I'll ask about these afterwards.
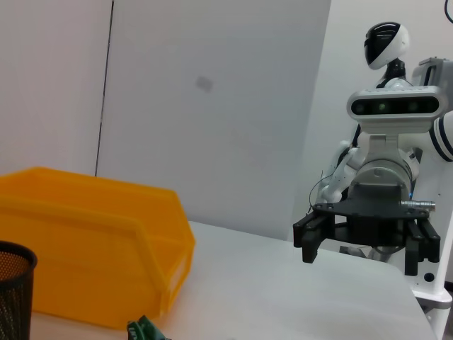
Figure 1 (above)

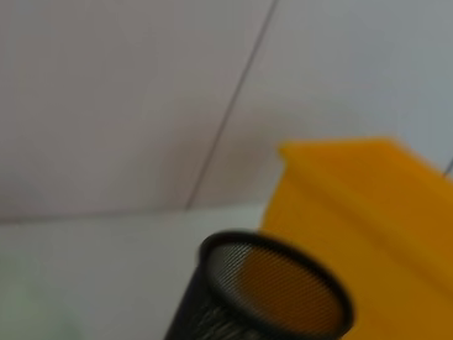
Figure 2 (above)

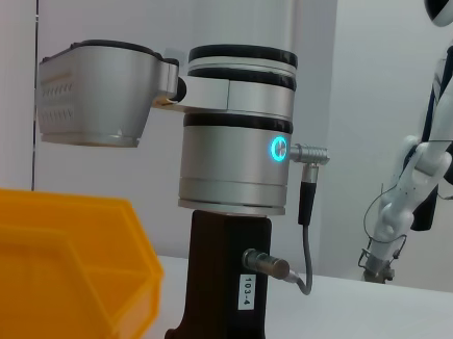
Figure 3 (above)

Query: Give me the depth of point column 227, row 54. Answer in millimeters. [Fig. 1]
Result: 797
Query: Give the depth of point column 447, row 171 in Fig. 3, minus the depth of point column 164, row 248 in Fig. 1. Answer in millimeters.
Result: 1530
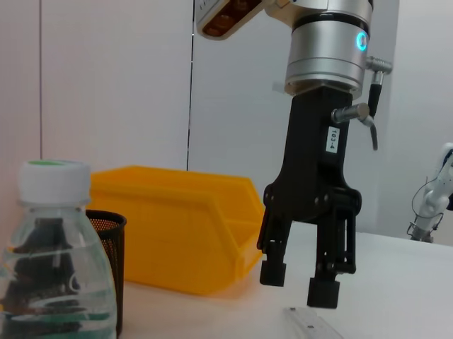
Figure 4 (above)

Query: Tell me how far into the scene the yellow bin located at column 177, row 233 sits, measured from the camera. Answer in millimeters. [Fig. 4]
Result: 471
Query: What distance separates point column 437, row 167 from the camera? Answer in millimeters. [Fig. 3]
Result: 1863
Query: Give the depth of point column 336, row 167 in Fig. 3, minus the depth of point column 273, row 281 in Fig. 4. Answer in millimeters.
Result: 2080
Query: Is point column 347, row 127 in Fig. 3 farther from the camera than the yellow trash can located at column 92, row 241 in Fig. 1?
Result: Yes
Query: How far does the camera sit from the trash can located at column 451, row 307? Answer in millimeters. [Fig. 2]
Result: 466
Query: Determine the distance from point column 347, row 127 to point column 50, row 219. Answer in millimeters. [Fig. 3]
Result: 1983
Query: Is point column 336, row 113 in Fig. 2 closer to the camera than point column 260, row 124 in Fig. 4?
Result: Yes
